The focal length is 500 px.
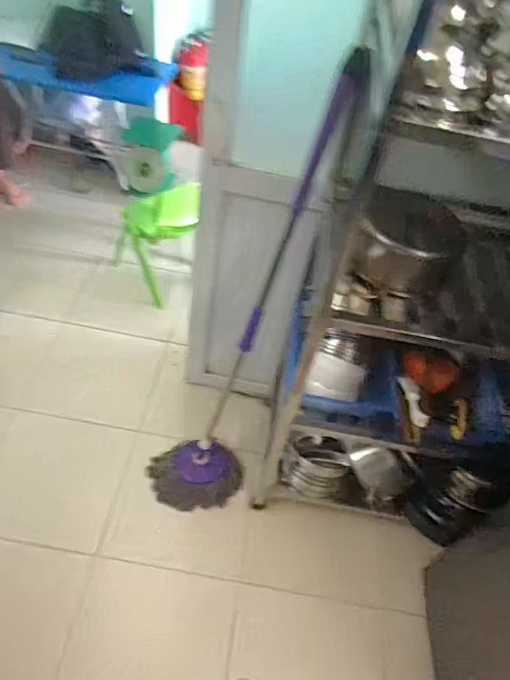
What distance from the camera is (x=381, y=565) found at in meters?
1.408

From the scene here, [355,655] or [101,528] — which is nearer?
[355,655]

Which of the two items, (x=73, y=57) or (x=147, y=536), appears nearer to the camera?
(x=147, y=536)

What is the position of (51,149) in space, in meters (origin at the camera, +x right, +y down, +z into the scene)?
(-1.017, -0.952, 2.500)

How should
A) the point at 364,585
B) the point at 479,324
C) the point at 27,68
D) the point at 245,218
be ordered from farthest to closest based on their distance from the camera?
the point at 27,68 > the point at 364,585 > the point at 245,218 > the point at 479,324

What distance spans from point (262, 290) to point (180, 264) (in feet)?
2.334

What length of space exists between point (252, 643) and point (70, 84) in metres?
2.399

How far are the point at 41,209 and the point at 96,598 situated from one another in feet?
6.351

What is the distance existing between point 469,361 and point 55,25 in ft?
7.374

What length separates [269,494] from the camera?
58.60 inches

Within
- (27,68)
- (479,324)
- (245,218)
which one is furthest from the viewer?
(27,68)

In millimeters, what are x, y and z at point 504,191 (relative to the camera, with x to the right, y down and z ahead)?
(532, -316, 1068)

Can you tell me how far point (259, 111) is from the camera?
1071 millimetres

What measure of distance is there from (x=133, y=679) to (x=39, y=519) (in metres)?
0.494

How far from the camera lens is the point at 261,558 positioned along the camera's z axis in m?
1.388

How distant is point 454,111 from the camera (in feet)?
2.164

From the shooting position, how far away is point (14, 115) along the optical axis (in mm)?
2358

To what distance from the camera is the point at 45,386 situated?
5.624ft

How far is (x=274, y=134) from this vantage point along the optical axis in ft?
3.572

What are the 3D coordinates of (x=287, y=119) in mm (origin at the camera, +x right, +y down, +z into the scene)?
(70, -468, 1062)

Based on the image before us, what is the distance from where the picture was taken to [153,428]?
175.9 centimetres

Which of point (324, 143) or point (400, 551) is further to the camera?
point (400, 551)

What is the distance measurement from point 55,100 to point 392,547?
2.548 meters
